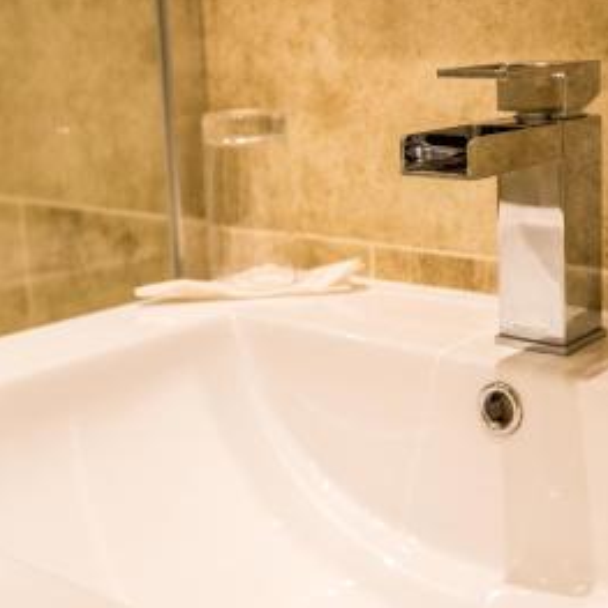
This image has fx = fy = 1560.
How far is the chrome fixture at column 535, row 195 from me, looking through this camera in inches? Answer in JSON.
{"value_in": 32.2}
Is the faucet lever handle at column 537, row 86 nearer the camera than the clear drinking glass at column 241, row 176, or is it the reverse? Answer in JSON.
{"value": "faucet lever handle"}
Depth reading at the spot at pixel column 523, row 151 in inches? Answer in JSON.
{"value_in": 31.0}
Depth of the spot at pixel column 361, row 5 from the viewer in inches? Answer in JSON.
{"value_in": 37.8}
how far the faucet lever handle at column 537, row 86 from the chrome fixture at column 535, row 195
(in inches) Answer in JSON.
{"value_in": 2.2}
The spot at pixel column 24, row 456 is how far from the camera in inches? Answer in JSON.
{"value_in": 31.4}
What's the depth of the spot at pixel column 447, row 421 in this frame in inches? Answer in JSON.
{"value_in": 32.6}
